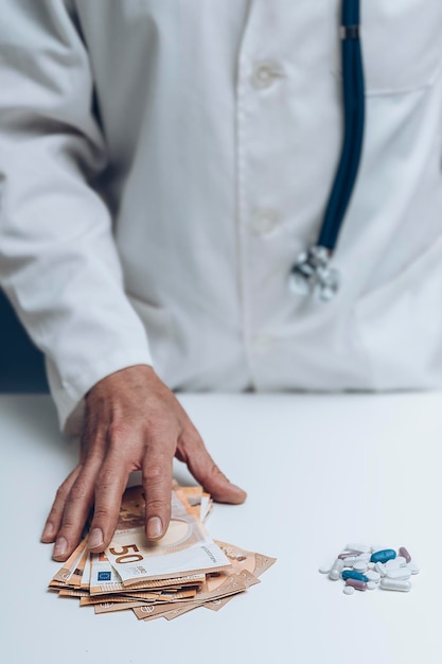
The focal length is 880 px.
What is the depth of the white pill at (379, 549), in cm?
89.1
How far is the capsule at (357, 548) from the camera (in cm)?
89.3
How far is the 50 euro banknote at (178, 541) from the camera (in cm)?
90.0
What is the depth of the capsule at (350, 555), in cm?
88.0
